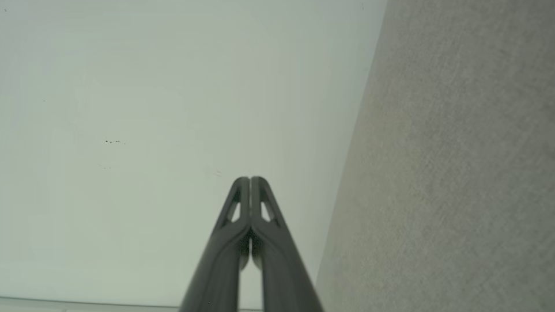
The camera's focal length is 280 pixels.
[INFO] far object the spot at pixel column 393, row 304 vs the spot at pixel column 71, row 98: The spot at pixel column 71, row 98
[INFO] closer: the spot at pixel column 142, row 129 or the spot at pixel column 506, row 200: The spot at pixel column 506, row 200
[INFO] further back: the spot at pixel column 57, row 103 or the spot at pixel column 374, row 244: The spot at pixel column 57, row 103
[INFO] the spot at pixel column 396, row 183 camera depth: 270 millimeters
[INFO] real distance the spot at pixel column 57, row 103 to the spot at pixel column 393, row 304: 702 millimeters
